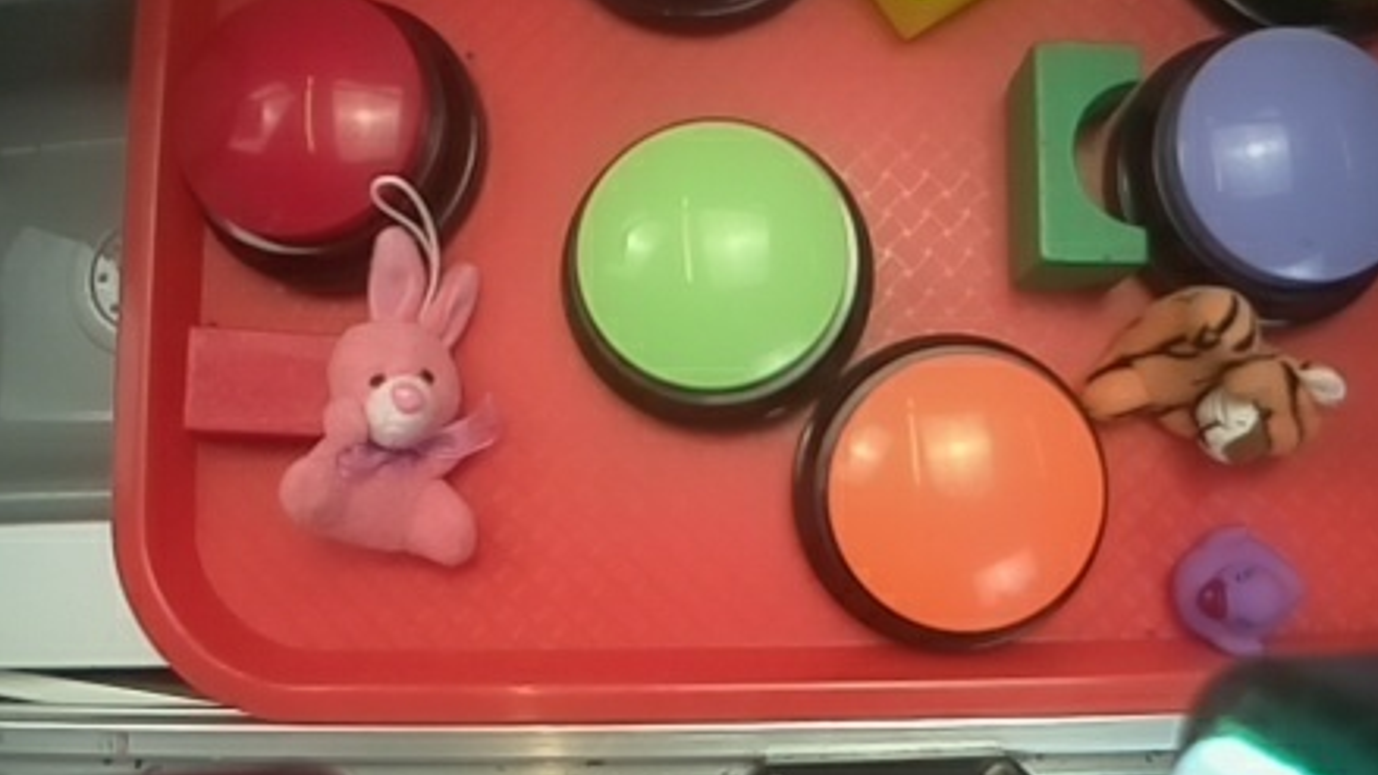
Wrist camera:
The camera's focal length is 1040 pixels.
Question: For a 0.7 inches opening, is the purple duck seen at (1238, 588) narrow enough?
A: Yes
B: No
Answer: B

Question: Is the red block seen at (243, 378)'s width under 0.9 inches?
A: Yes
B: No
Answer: B

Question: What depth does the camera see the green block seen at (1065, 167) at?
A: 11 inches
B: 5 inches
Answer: A

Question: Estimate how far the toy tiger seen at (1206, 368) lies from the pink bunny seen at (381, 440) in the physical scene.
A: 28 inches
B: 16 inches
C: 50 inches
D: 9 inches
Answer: D

